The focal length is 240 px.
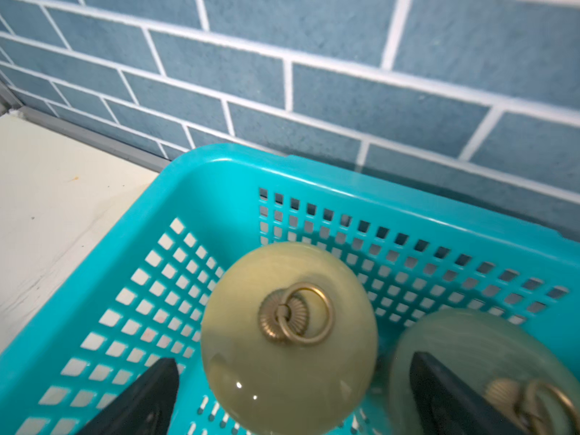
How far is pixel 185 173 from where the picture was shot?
0.455 feet

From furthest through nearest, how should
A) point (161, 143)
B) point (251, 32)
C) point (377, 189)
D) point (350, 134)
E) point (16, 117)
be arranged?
point (16, 117) > point (161, 143) > point (350, 134) > point (251, 32) > point (377, 189)

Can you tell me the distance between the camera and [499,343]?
10.5 cm

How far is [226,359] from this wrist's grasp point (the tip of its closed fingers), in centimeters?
2.7

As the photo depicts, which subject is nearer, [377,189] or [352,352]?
[352,352]

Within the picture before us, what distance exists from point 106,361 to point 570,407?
0.194 m

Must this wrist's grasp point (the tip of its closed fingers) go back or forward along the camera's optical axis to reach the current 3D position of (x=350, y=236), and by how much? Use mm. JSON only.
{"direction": "forward", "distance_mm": 58}

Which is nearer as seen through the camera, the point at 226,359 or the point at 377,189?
the point at 226,359

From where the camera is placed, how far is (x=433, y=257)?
138 mm

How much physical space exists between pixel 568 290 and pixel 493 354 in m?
0.053

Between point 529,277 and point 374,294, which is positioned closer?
point 529,277

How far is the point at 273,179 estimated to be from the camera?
0.143 metres

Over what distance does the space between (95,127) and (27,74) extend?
0.311 feet

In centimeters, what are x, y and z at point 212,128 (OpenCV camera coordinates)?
(-7.8, -8.4, 24.7)

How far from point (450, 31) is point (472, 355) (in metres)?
0.145

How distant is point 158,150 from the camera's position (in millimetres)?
316

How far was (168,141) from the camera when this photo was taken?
0.964 feet

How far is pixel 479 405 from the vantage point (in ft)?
0.212

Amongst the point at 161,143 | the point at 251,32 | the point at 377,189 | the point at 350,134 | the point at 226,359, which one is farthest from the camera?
the point at 161,143

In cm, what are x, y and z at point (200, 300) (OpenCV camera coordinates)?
(-6.4, 5.6, 17.3)

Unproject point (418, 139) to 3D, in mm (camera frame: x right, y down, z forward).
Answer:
(89, -51, 173)

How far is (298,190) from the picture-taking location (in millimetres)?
142

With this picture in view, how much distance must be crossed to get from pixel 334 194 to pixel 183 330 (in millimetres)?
134

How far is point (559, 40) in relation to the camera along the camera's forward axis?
4.40 inches

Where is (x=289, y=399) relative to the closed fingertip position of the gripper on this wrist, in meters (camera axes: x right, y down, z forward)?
(0.001, 0.015, 0.002)

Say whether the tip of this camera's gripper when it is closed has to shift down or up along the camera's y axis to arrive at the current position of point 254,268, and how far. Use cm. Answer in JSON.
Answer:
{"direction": "up", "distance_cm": 2.9}
